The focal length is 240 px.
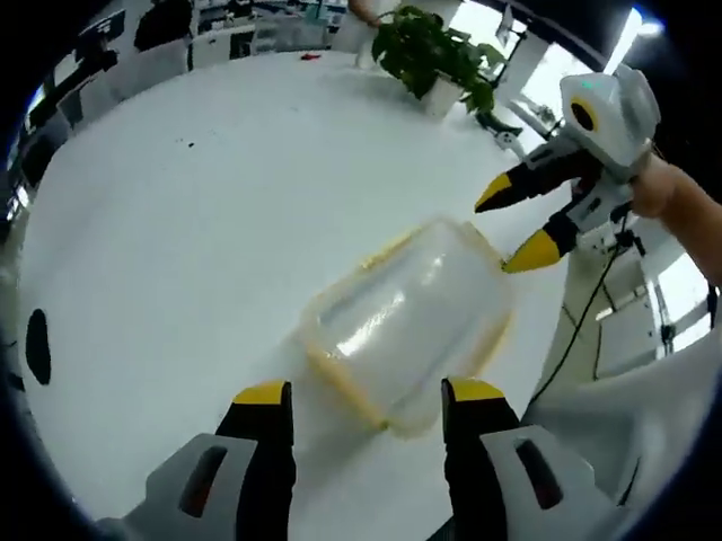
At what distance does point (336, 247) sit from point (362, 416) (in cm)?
16.5

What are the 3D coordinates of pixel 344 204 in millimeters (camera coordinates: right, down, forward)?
(-26, -80, 276)

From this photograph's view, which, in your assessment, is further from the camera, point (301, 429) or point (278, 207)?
point (278, 207)

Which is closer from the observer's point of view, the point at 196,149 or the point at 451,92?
the point at 196,149

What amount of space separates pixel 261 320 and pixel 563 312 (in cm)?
231.3

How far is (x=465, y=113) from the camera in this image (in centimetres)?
64.3

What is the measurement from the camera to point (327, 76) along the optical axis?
1.661 feet

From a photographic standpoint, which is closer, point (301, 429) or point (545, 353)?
point (301, 429)

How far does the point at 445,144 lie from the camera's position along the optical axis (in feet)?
1.447

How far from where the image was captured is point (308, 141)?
0.321m

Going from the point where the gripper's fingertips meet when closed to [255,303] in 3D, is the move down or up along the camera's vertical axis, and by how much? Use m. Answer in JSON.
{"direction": "up", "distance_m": 0.022}

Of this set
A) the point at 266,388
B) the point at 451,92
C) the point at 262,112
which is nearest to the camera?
the point at 266,388

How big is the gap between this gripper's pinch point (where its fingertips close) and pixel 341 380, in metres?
0.075

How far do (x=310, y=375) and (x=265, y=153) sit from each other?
11.33 inches

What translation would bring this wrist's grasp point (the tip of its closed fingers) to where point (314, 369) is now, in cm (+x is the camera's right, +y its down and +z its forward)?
(-4.1, 3.0, 6.0)

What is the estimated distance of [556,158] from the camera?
14.3 cm

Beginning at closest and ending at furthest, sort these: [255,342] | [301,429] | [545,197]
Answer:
[301,429] → [255,342] → [545,197]

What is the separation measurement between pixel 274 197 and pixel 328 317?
15.2 centimetres

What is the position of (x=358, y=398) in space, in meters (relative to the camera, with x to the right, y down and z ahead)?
(-0.007, 0.107, 0.182)

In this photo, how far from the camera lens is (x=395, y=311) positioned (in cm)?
23.0

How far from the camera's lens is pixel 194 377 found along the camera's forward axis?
5.79 inches

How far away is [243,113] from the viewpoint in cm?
32.6

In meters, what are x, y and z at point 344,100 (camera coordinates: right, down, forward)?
(-0.049, -0.377, 0.429)

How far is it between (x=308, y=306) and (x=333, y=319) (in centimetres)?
2.5

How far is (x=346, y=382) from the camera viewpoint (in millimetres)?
186

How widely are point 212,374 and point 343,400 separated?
11.3 cm

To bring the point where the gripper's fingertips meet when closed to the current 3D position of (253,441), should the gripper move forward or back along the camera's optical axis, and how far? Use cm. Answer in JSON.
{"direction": "back", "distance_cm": 6.9}
